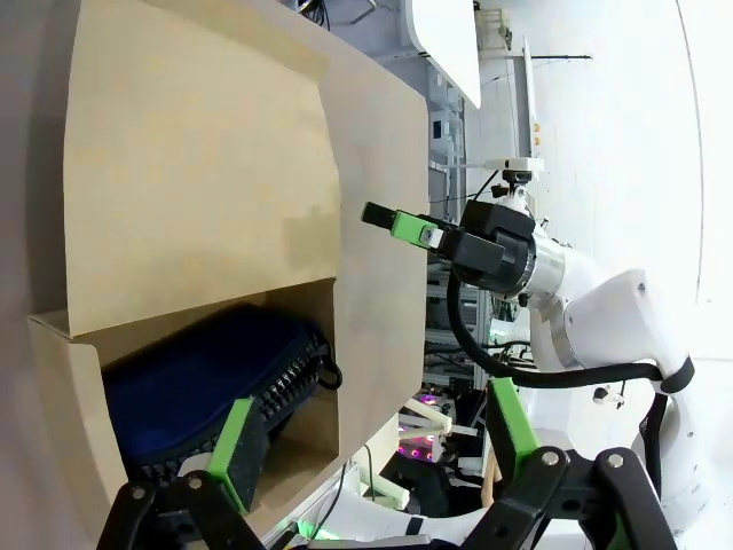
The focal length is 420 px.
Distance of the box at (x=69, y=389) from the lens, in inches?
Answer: 6.4 inches
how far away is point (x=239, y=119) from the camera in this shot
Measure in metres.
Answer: 0.245 metres
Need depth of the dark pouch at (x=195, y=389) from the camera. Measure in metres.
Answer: 0.244 metres
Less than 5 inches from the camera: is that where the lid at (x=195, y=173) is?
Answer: no
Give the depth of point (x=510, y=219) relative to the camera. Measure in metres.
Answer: 0.409 metres
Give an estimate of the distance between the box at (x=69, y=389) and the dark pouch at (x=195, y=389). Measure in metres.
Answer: 0.091 metres
